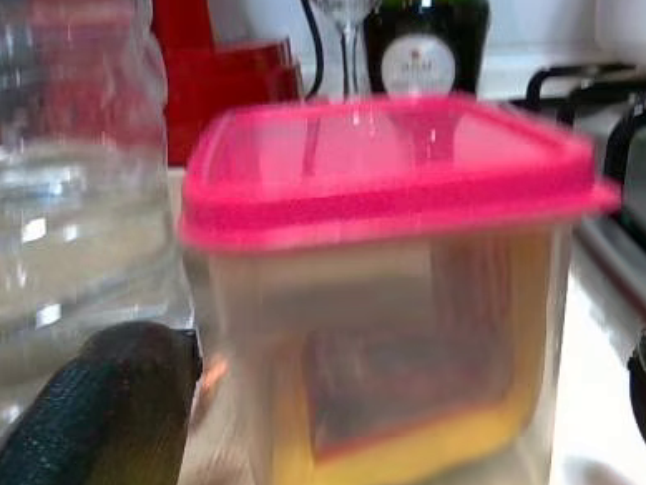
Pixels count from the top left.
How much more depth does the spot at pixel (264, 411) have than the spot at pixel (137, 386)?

2.6 centimetres

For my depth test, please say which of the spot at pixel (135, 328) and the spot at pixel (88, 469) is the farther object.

the spot at pixel (135, 328)

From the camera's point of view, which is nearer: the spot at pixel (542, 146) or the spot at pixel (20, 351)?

the spot at pixel (542, 146)

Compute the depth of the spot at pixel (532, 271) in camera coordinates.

9.8 centimetres

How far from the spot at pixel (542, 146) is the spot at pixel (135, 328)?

6.4 centimetres

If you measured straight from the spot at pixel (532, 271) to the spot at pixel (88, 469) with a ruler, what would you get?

6.6 centimetres

